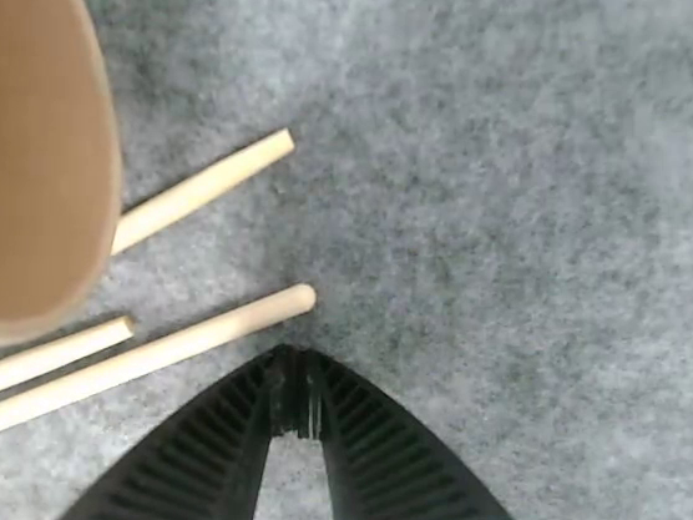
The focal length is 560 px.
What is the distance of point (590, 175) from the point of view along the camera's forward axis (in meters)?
0.109

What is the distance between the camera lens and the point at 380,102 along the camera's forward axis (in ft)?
0.347

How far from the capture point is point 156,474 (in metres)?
0.087

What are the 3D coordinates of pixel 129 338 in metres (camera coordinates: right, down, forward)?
(-0.045, 0.016, 0.116)

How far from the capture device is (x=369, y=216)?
0.111 meters

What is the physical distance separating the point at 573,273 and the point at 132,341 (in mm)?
91

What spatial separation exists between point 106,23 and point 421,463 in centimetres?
9.5

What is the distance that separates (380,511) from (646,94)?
8.8 cm

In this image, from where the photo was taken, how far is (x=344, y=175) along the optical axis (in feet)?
0.358

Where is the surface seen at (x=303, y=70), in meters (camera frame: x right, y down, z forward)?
(-0.008, -0.035, 0.105)

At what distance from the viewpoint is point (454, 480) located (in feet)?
0.294

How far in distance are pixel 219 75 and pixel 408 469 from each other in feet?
0.253

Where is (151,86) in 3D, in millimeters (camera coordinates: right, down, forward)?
(-36, -32, 105)

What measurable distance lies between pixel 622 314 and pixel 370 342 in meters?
0.052

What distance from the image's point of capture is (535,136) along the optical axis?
0.353 feet

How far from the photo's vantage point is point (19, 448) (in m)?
0.120

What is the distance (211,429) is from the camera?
3.76 inches

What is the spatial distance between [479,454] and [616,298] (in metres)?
0.044
